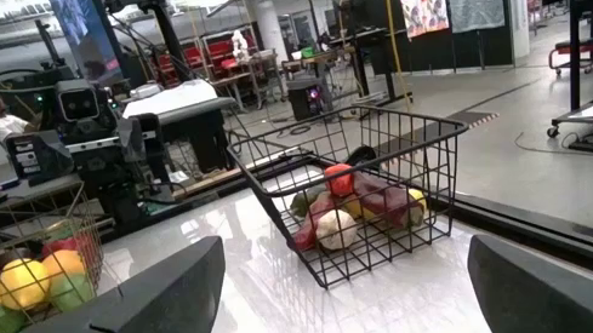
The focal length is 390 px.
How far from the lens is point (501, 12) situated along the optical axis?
5121mm

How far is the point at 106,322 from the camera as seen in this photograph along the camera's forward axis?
60 millimetres

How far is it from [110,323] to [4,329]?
552mm

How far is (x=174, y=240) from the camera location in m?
0.63

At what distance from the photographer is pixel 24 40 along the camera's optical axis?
479.8 centimetres

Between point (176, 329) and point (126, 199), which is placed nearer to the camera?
point (176, 329)

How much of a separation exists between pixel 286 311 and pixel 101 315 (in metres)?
0.35

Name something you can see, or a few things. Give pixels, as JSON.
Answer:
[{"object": "pale garlic", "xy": [335, 229]}]

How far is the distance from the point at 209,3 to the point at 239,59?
809 mm

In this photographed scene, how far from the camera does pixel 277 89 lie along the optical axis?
219.55 inches

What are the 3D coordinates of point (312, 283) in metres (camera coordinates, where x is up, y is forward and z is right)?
(-0.130, 0.425, 0.018)

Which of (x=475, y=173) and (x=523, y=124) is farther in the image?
(x=523, y=124)

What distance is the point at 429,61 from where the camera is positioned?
19.743 feet

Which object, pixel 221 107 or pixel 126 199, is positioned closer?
pixel 126 199

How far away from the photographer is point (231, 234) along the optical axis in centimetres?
60.4

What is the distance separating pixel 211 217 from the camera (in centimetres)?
69.0

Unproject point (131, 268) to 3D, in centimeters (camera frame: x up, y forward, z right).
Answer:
(-15.1, 57.6, -24.2)

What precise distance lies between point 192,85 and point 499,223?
3.989ft
